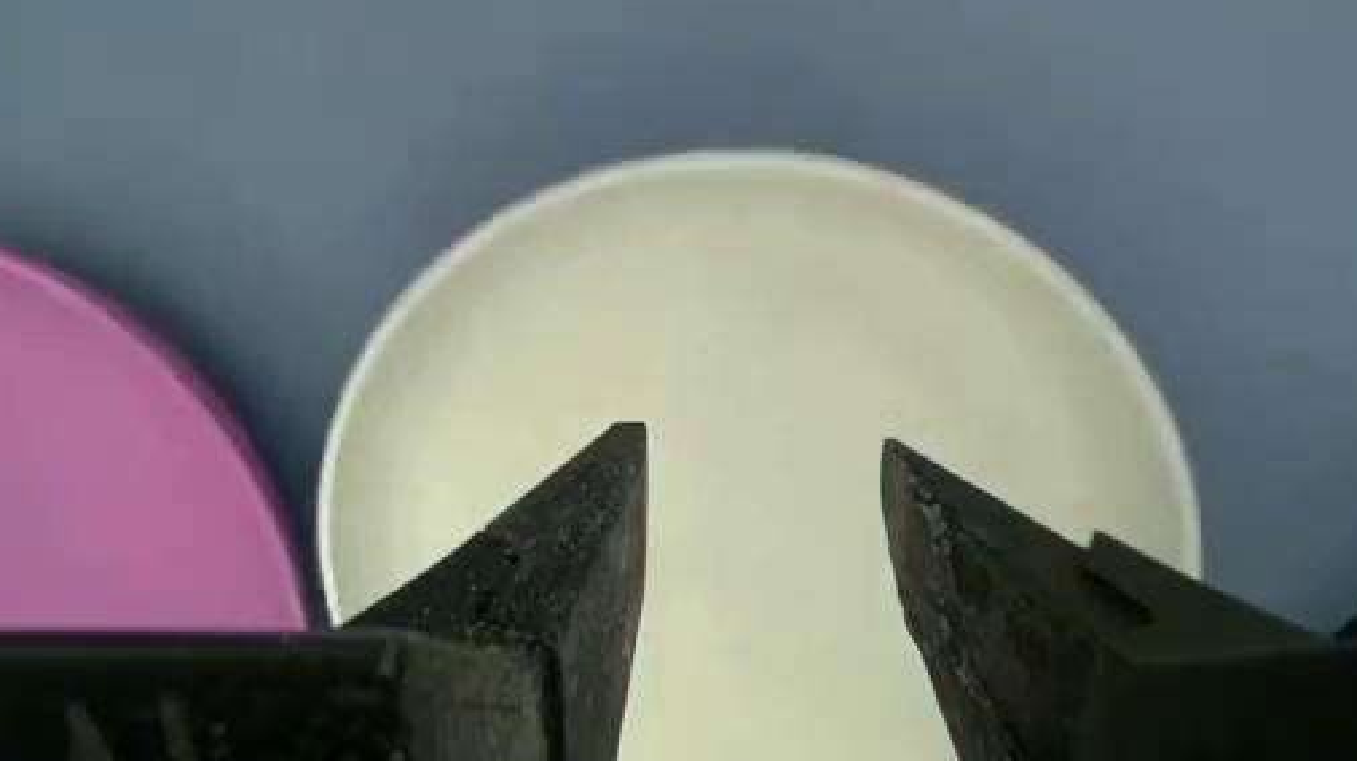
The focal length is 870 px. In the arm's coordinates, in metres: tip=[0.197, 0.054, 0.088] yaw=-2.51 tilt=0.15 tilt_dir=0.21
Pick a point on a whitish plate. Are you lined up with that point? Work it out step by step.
Whitish plate: at (752, 392)
Going straight down, the gripper lands at: (773, 265)
Error right in the image ≈ -0.004 m
Error up in the image ≈ -0.034 m
Image right, in the arm's axes = (cos(yaw), sin(yaw)) = (cos(-2.51), sin(-2.51)) = (-0.807, -0.590)
Image up, in the arm's axes = (-sin(yaw), cos(yaw)) = (0.590, -0.807)
Move = error right × image right + error up × image up = -0.004 × (-0.807, -0.590) + (-0.034) × (0.590, -0.807) = (-0.017, 0.030) m
Target = tip + move = (0.197, 0.054) + (-0.017, 0.030) = (0.180, 0.084) m
Length of the move = √((-0.017)² + 0.030²) = 0.034 m
Lined up (within 0.02 m)? 0.034 ≥ 0.02, so no
